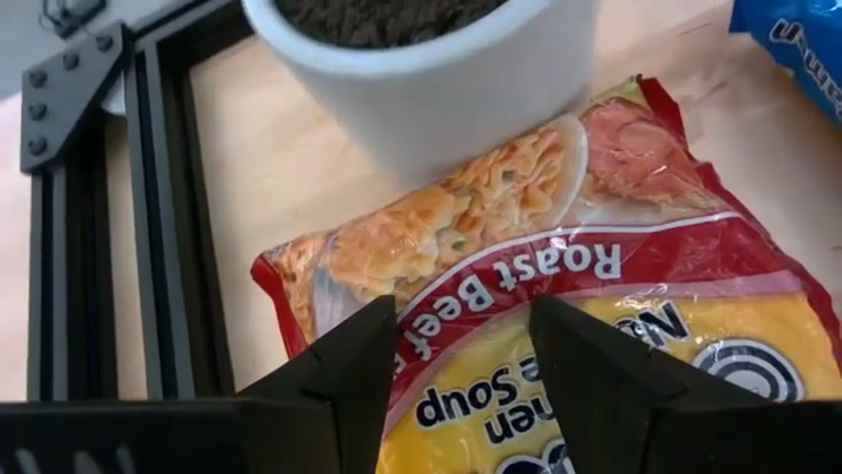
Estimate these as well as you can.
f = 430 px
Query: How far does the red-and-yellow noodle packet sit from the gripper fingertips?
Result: 39 millimetres
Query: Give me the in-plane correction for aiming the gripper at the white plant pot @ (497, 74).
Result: right 7 millimetres and up 58 millimetres
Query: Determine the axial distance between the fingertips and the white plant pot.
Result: 10 millimetres
